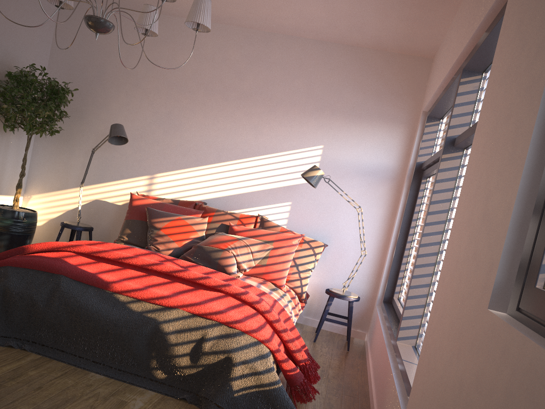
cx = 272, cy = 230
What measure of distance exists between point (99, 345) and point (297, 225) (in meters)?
2.60

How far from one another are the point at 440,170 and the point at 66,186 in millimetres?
4171

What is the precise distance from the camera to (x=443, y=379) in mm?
1576

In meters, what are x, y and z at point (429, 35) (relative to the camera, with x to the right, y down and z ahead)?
(1.38, -1.71, 4.14)

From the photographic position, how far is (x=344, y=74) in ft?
15.8

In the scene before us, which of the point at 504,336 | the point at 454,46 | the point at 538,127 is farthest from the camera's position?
the point at 454,46

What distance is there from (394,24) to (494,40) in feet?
5.81

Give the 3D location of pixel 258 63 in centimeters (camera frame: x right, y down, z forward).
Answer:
(-15, -176, 497)

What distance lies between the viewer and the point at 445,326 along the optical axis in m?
1.71

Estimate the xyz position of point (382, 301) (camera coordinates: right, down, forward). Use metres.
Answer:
(1.08, 0.70, 4.64)

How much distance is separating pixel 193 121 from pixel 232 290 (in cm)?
268

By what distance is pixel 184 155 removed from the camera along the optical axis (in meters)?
5.14

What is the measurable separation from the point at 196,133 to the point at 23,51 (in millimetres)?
1996

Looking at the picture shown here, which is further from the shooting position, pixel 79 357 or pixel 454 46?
pixel 454 46

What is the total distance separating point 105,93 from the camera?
5274 mm

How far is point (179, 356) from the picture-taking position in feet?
8.93

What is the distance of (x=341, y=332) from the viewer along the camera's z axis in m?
4.90

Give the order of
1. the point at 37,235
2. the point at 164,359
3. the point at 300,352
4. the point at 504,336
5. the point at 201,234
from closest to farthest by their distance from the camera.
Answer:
the point at 504,336 < the point at 164,359 < the point at 300,352 < the point at 201,234 < the point at 37,235

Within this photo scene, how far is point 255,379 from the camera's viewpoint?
2607mm

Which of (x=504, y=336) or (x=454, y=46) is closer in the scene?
(x=504, y=336)

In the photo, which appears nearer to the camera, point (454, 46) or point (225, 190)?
point (454, 46)

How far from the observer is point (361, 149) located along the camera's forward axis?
482cm

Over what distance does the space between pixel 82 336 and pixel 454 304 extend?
2.18m
